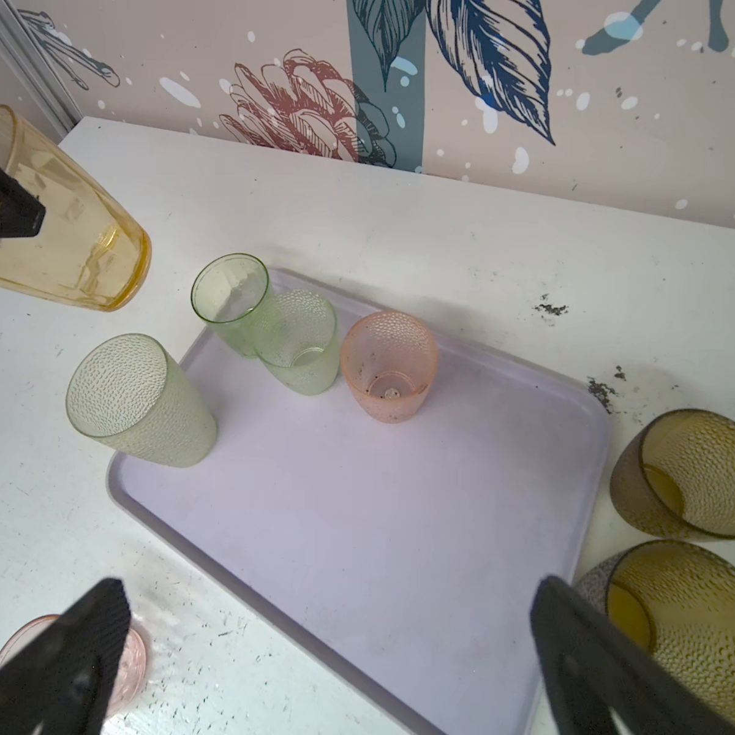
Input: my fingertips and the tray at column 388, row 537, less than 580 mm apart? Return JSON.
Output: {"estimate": true}
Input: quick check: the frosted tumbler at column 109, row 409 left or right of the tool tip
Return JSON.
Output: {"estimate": "left"}
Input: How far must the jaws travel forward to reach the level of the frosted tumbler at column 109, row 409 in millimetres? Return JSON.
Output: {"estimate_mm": 228}
